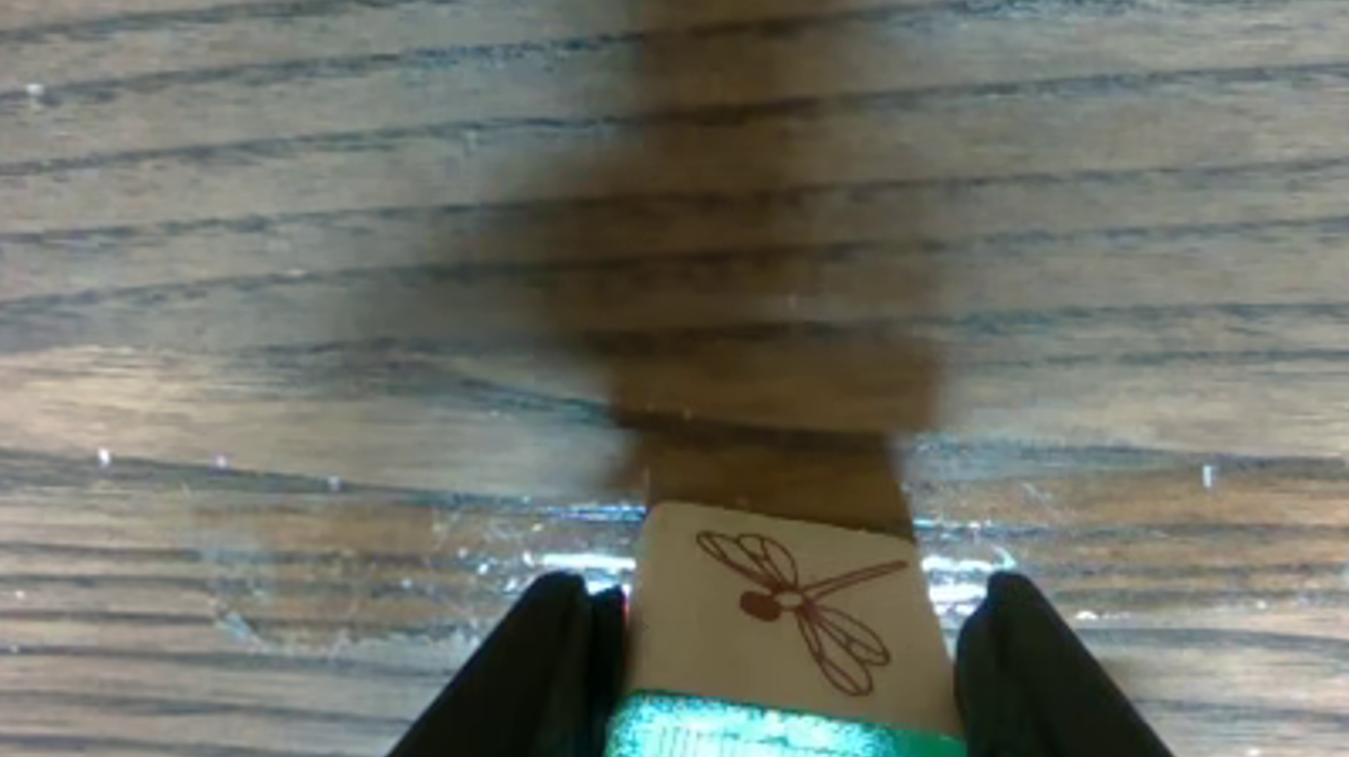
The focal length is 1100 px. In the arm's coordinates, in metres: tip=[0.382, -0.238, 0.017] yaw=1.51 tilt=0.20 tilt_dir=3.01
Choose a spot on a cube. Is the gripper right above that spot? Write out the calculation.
Cube: at (772, 589)
Spot straight below the gripper: (744, 635)
Gap right in the picture ≈ 0.002 m
Gap up in the picture ≈ -0.002 m
Picture right, in the arm's axes = (cos(yaw), sin(yaw)) = (cos(1.51), sin(1.51)) = (0.061, 0.998)
Picture up, in the arm's axes = (-sin(yaw), cos(yaw)) = (-0.998, 0.061)
Move = gap right · picture right + gap up · picture up = 0.002 · (0.061, 0.998) + (-0.002) · (-0.998, 0.061) = (0.002, 0.002) m
Target = tip + move = (0.382, -0.238) + (0.002, 0.002) = (0.384, -0.236) m
Distance to move = √(0.002² + 0.002²) = 0.003 m
Lined up (within 0.02 m)? 0.003 < 0.02, so yes
